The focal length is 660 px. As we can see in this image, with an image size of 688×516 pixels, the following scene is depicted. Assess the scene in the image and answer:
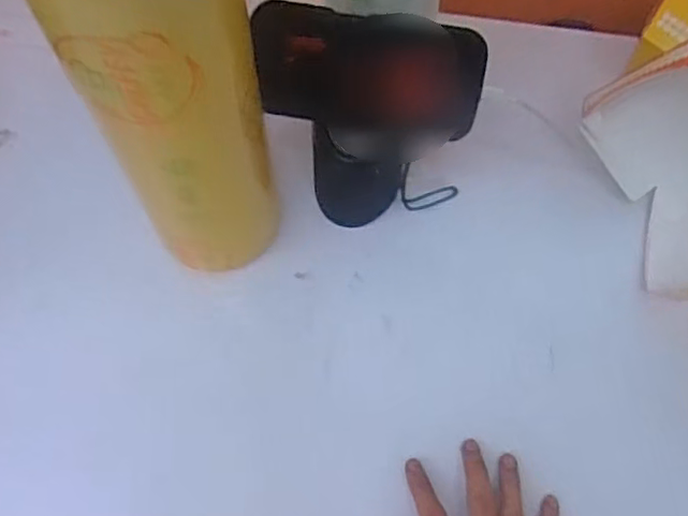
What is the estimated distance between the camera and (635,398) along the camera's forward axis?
53.0 centimetres

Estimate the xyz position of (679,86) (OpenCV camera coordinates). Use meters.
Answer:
(0.265, -0.136, 0.512)

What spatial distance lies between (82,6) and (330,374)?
0.331 metres

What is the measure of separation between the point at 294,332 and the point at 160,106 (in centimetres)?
24.2

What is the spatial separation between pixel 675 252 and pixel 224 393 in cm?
39.1

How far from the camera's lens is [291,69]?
18.49 inches

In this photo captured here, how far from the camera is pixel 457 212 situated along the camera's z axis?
0.589 meters

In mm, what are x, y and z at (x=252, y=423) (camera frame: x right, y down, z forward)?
(-72, 130, 520)

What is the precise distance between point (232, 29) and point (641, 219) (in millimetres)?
394

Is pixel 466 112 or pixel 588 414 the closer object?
pixel 466 112

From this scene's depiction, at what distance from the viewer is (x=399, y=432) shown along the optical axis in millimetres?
521

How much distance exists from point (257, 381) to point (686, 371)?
35.4cm

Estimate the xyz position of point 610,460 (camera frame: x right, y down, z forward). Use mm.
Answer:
(209, 159, 513)

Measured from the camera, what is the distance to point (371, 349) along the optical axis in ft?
1.786

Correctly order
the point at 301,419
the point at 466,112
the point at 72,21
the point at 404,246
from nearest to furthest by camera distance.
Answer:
1. the point at 72,21
2. the point at 466,112
3. the point at 301,419
4. the point at 404,246

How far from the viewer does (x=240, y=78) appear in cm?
40.2

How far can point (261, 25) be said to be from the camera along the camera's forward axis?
0.449 meters

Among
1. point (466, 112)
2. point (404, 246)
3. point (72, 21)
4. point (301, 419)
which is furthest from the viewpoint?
point (404, 246)

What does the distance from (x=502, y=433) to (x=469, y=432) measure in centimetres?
2.7

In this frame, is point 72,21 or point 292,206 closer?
point 72,21

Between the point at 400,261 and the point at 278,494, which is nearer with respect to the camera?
the point at 278,494

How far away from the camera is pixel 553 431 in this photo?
52.3 centimetres

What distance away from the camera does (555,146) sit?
601 millimetres
